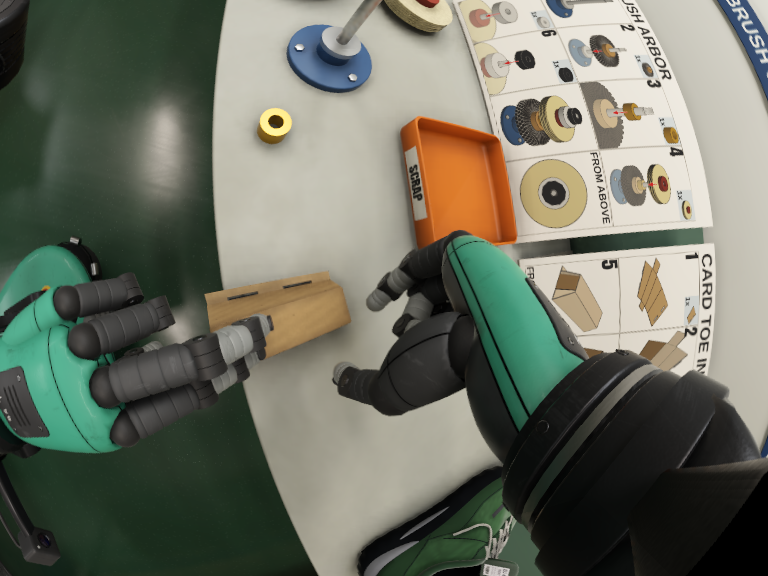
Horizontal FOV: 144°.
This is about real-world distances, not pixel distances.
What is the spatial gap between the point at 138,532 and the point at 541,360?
5.112 feet

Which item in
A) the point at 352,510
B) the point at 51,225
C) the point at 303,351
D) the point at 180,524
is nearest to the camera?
the point at 303,351

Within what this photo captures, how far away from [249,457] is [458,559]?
3.323ft

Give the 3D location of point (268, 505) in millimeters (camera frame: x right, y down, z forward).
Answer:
(-481, 905, 985)

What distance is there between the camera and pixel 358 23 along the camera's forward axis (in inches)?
7.45

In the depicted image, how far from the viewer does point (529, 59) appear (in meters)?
0.310

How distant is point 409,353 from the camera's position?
104mm

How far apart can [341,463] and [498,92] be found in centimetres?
48.7

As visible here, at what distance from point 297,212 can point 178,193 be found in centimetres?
91.6

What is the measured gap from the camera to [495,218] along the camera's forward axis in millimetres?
353

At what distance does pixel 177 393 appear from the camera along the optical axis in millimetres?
110

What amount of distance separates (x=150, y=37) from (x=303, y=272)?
142.9cm

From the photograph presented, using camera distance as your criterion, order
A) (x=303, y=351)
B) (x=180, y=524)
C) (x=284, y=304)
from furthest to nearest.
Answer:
(x=180, y=524) > (x=303, y=351) > (x=284, y=304)

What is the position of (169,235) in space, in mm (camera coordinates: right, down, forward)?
(-716, -175, 836)

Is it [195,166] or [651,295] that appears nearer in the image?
[651,295]

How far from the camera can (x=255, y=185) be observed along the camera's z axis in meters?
0.215

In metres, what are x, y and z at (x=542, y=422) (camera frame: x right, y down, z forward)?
(0.036, 0.030, 0.058)

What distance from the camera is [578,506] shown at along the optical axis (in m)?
0.038

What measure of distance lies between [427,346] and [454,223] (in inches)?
9.53

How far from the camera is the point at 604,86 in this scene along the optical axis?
0.269 meters

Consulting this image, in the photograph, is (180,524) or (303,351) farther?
(180,524)

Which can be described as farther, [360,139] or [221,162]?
[360,139]

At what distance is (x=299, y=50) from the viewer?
0.705 feet
